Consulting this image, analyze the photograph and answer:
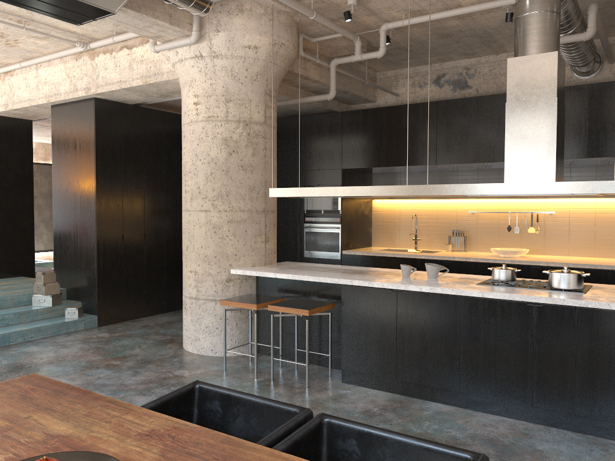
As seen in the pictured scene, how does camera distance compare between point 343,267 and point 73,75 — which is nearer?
point 343,267

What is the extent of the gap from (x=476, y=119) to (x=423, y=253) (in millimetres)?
1969

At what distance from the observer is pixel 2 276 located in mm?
8442

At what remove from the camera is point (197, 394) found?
2.58m

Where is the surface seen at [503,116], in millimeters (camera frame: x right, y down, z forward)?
(2436, -1421, 6615)

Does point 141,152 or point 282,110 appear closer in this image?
point 141,152

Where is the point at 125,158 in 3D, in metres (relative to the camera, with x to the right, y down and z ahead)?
(-2.51, -1.00, 7.34)

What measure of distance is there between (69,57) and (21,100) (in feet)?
4.17

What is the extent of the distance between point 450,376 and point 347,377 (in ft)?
3.19

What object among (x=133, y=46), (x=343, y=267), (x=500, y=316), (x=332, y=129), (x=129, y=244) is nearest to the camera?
(x=500, y=316)

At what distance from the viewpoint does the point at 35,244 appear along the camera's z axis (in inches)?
592

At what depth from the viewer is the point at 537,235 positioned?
7.39 m

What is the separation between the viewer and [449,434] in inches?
147

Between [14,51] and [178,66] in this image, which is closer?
[178,66]

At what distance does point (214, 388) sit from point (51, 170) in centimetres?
1481

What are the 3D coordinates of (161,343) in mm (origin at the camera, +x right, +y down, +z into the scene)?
(-1700, 1321, 6216)

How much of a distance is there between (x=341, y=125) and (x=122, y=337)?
4221mm

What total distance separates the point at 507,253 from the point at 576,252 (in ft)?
3.18

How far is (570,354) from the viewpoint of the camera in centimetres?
377

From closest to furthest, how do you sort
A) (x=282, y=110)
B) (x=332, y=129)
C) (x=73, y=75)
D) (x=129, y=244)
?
(x=73, y=75)
(x=129, y=244)
(x=332, y=129)
(x=282, y=110)

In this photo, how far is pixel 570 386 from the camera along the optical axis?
12.4ft

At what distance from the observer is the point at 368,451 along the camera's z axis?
6.75 ft

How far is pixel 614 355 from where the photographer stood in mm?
3627
